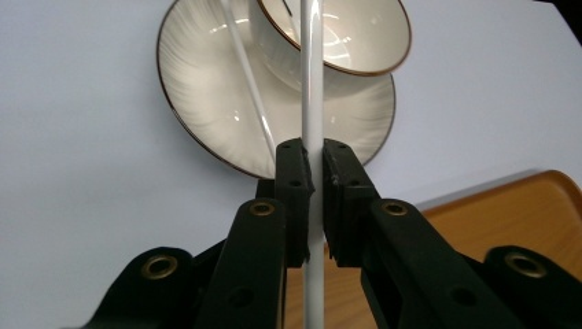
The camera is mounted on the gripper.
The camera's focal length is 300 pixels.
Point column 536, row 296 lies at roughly 5.2 cm from the camera.
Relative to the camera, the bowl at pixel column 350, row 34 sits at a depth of 22.9 cm.
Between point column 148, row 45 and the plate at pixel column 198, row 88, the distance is 5.3 cm.
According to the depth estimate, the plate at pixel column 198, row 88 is 21.3 cm from the camera.
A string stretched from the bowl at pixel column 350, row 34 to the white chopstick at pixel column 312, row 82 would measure 15.5 cm.
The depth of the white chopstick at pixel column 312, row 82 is 9.8 cm.
